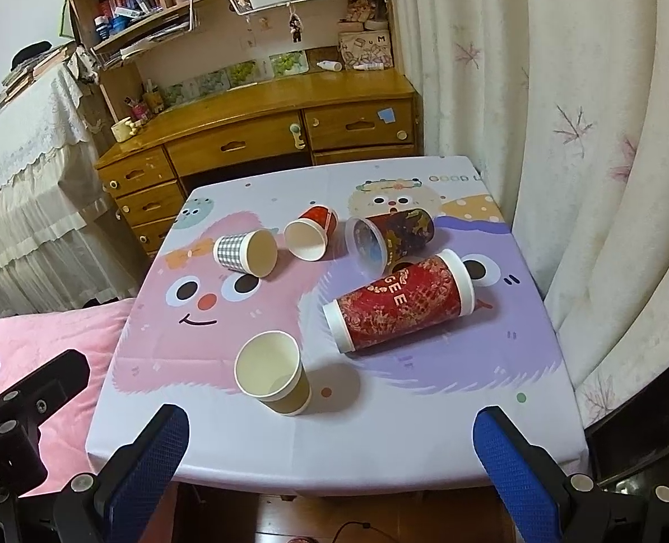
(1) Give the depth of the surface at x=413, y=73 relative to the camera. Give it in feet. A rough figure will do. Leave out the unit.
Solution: 4
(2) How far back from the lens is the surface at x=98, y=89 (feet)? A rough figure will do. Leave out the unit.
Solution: 5
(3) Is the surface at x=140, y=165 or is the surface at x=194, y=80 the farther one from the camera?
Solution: surface at x=194, y=80
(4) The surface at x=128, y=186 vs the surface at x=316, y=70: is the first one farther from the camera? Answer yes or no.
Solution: No
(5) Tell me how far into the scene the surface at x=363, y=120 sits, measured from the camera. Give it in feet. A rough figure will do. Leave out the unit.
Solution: 4
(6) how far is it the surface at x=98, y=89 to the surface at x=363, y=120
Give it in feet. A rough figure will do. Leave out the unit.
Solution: 5
